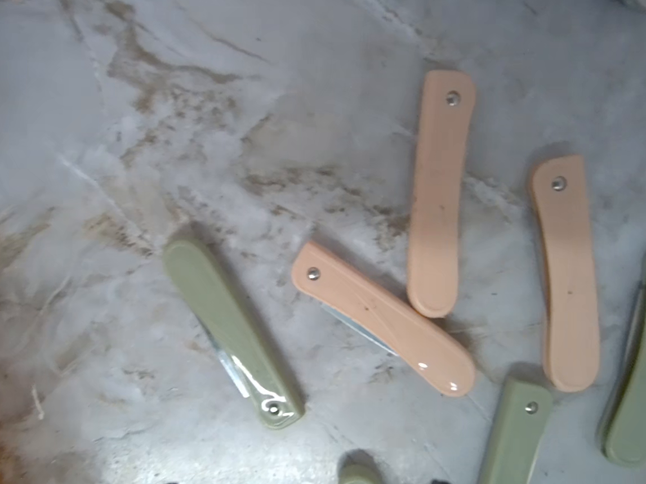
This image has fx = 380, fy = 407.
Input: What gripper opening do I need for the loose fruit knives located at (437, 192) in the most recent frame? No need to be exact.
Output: 0.02 m
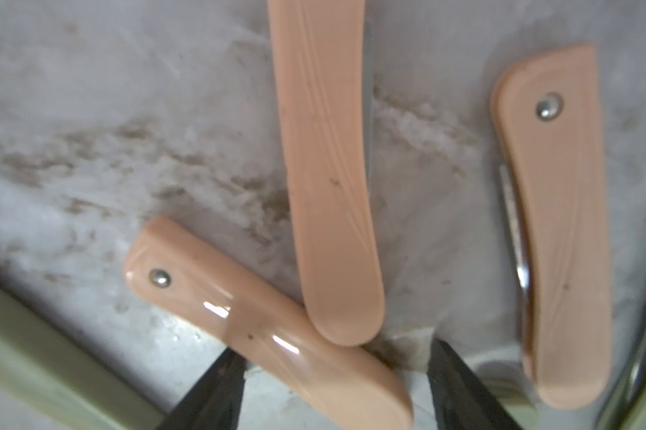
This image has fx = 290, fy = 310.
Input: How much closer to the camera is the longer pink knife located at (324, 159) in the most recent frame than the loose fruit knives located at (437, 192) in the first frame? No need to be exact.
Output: 0.10 m
